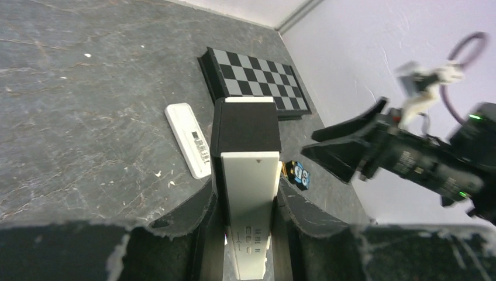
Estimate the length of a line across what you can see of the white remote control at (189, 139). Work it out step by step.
True size ≈ 4.3 cm
Opposite edges: (179, 144), (202, 134)
Size in pixels = √((202 - 179)² + (144 - 134)²) = 25 px
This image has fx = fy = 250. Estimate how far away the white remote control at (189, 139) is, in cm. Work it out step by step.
Distance from the camera = focal length × true size / size in pixels = 250 × 4.3 / 25 = 43.0 cm
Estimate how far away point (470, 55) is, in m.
0.613
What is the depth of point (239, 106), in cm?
9.5
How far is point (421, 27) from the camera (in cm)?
66.2
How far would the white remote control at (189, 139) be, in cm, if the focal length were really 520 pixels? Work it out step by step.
Distance from the camera = focal length × true size / size in pixels = 520 × 4.3 / 25 = 89.4 cm
